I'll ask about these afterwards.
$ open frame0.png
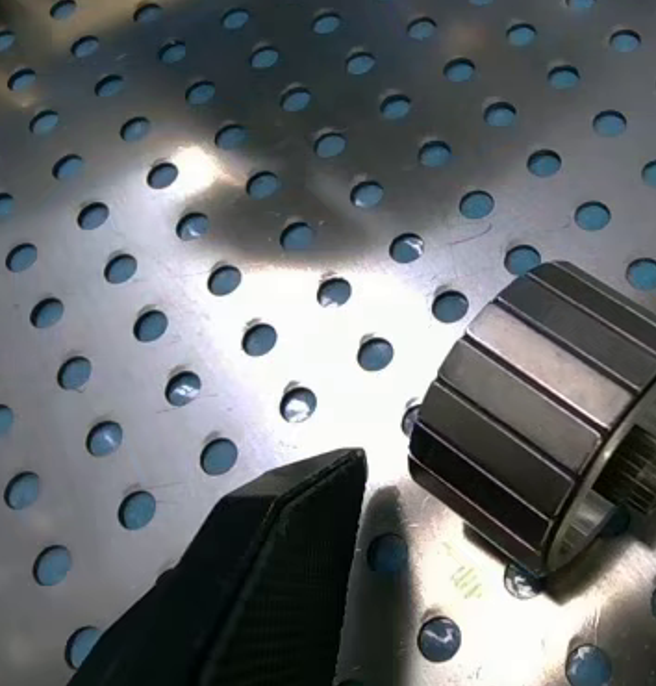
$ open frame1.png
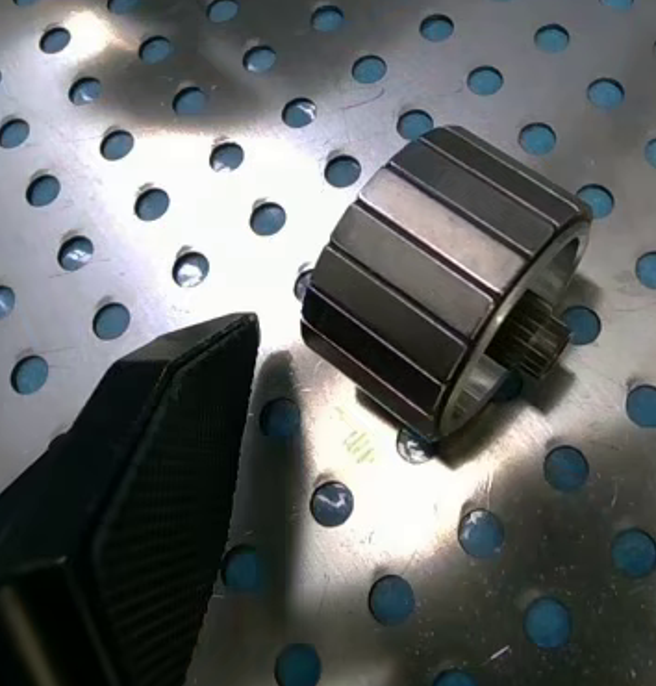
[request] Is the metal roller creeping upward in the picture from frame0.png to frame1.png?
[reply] yes
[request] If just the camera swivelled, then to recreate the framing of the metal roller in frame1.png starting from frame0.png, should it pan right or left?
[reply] right
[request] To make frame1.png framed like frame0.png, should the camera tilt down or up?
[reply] up
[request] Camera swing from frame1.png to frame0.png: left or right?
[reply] left
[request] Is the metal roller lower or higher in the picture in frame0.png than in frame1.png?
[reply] lower
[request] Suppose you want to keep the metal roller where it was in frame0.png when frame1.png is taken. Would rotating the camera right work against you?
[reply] yes
